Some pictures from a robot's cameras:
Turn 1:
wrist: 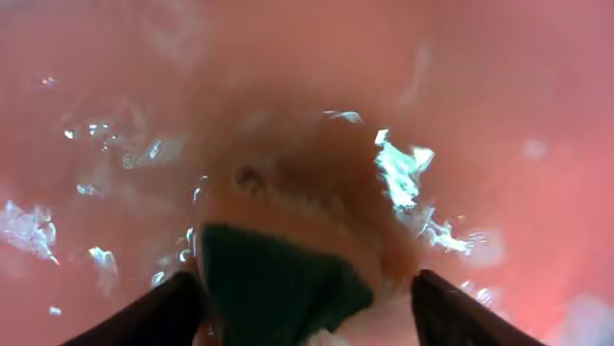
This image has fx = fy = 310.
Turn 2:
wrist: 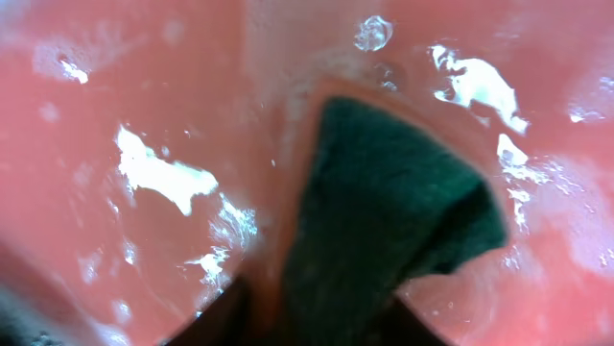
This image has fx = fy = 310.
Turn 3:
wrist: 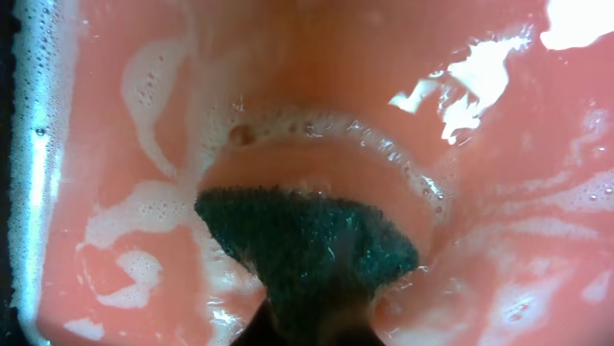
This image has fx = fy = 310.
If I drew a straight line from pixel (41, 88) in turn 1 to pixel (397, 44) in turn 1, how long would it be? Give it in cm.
Around 8.6 centimeters
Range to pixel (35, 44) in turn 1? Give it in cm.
Around 6.8 centimeters
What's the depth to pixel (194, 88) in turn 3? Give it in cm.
Around 7.7 centimeters
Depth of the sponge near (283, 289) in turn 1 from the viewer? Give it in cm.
Around 8.2 centimeters
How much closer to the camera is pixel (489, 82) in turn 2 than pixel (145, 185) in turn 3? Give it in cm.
2.2 centimeters
